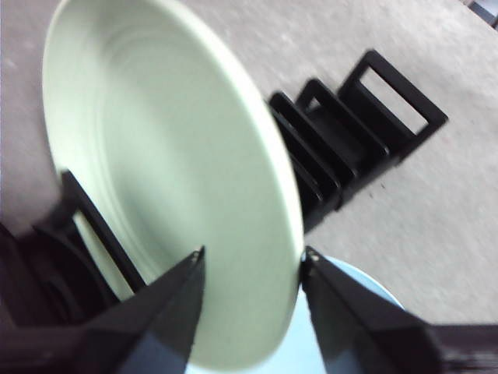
(1) am i left of the pale green plate located at (159,122)
(Y/N)
Solution: N
(2) Distance from the jaw tips to the pale green plate located at (159,122) along the approach axis?
Solution: about 9.0 cm
